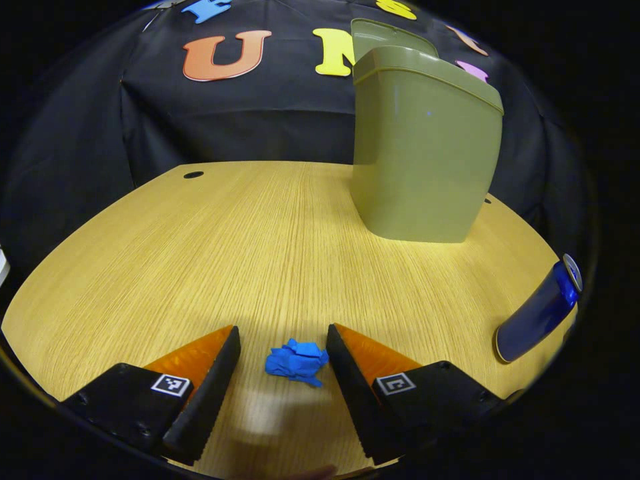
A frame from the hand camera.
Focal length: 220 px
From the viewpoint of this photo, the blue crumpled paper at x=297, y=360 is 11.7 cm away.
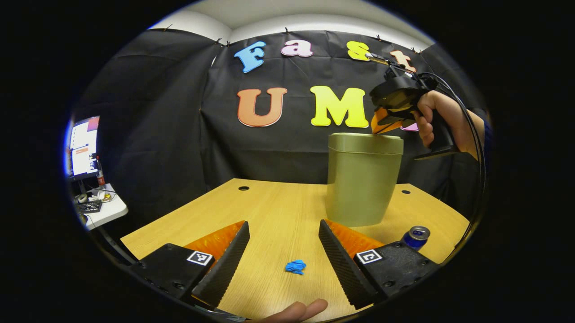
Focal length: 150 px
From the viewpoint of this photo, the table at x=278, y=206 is 46.3 cm away.
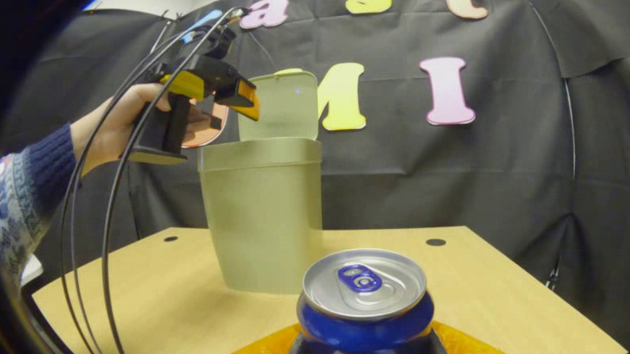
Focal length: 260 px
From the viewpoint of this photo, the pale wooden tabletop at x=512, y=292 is 29.2 cm away.
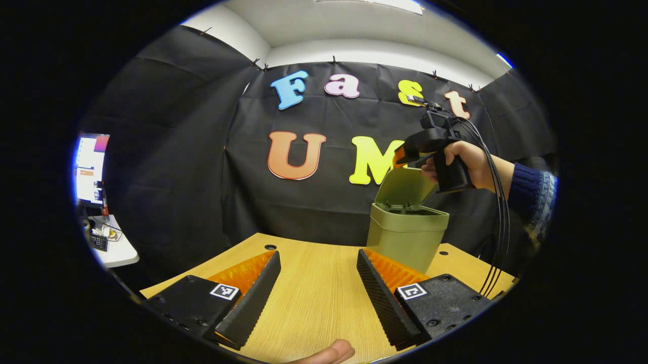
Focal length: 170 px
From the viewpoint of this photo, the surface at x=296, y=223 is 78.4 cm away.
